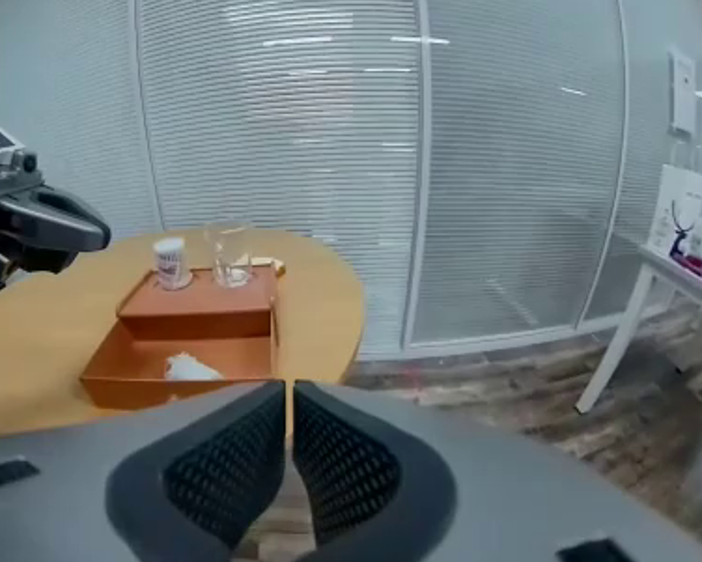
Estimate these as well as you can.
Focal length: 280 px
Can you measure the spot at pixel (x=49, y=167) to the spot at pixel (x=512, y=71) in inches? Measured in 3D, the distance from the spot at pixel (x=49, y=167) to the spot at pixel (x=512, y=71) is 83.0 inches.
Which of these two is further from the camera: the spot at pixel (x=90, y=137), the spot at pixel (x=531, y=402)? Measured from the camera, the farther of the spot at pixel (x=90, y=137) and the spot at pixel (x=531, y=402) is the spot at pixel (x=531, y=402).
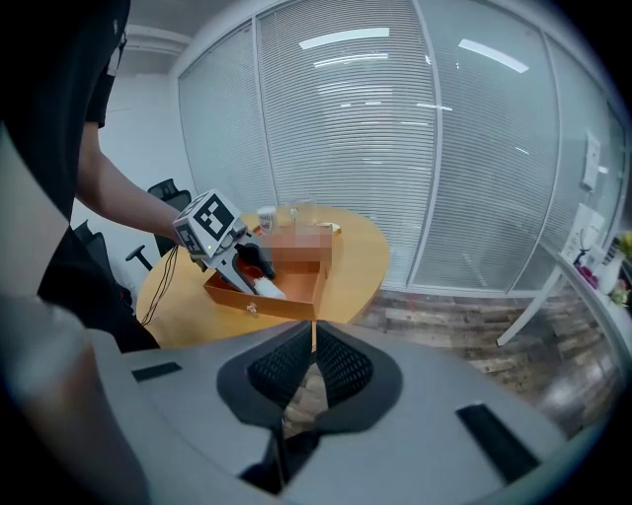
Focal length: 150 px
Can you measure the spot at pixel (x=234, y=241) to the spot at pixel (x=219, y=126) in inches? Measured in 3D, the distance from the spot at pixel (x=234, y=241) to the spot at pixel (x=219, y=126) is 55.4 inches.
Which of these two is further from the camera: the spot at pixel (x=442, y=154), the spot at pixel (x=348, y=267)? Measured from the camera, the farther of the spot at pixel (x=442, y=154) and the spot at pixel (x=348, y=267) is the spot at pixel (x=442, y=154).
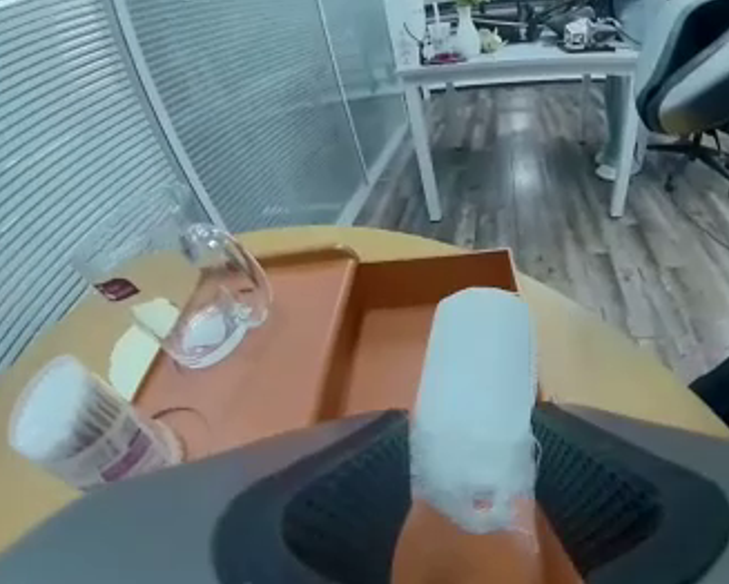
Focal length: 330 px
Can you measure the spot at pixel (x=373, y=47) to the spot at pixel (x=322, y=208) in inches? Measured in 3D, the distance from the spot at pixel (x=373, y=47) to the spot at pixel (x=322, y=208) is 51.8 inches.
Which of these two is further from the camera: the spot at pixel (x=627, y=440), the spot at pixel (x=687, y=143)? Measured from the camera, the farther of the spot at pixel (x=627, y=440) and the spot at pixel (x=687, y=143) is the spot at pixel (x=687, y=143).
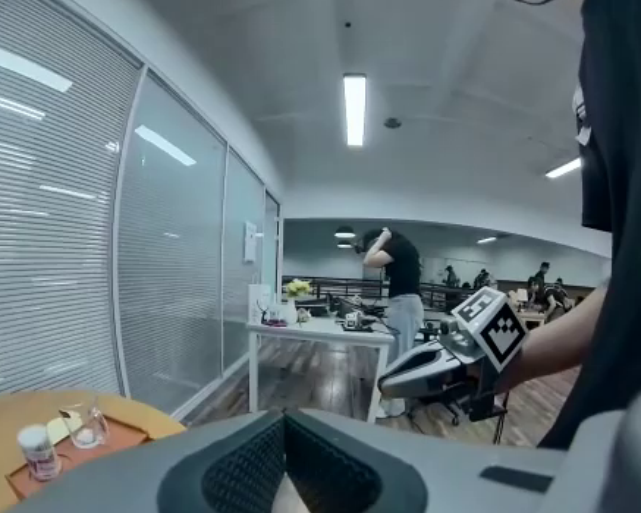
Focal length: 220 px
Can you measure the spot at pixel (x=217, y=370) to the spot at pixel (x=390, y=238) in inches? Measured in 3D, the distance from the spot at pixel (x=217, y=370) to the spot at pixel (x=390, y=238) is 76.9 inches.
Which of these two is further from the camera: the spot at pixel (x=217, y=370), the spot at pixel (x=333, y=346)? Measured from the camera, the farther of the spot at pixel (x=217, y=370) and the spot at pixel (x=333, y=346) is the spot at pixel (x=333, y=346).
